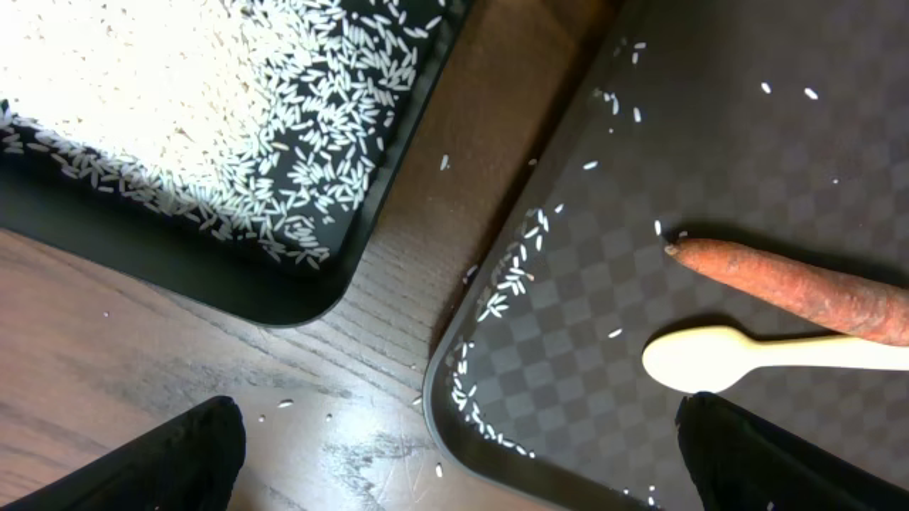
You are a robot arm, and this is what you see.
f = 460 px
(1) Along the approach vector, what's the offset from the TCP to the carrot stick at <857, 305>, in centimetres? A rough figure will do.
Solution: Approx. 11 cm.
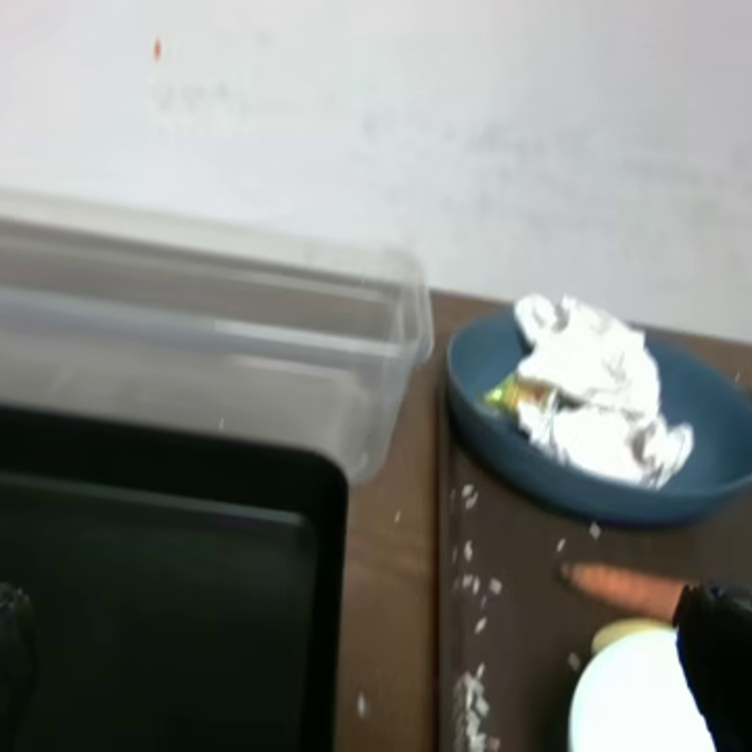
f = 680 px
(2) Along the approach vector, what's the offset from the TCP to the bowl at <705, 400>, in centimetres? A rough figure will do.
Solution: Approx. 33 cm.
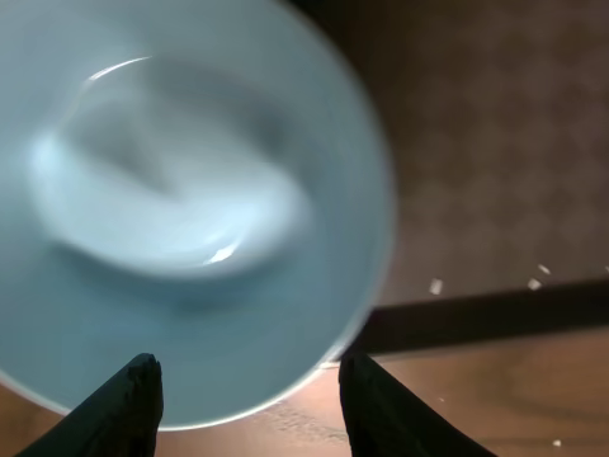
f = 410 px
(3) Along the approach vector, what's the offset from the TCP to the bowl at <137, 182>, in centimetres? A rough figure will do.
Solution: Approx. 6 cm.
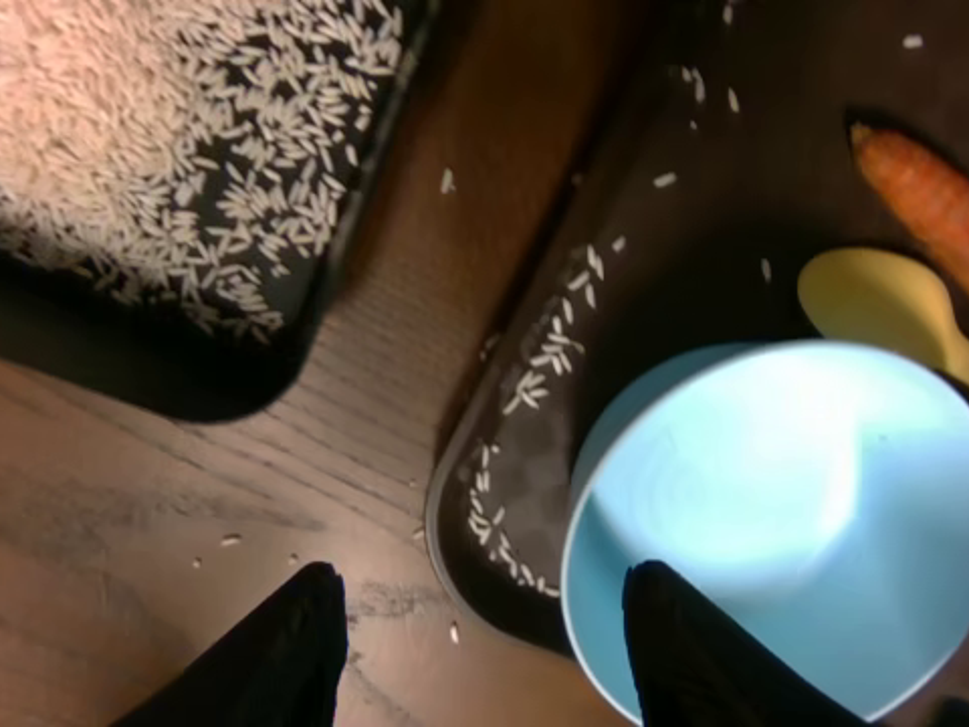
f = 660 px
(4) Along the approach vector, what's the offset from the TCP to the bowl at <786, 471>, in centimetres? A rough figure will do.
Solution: Approx. 10 cm.
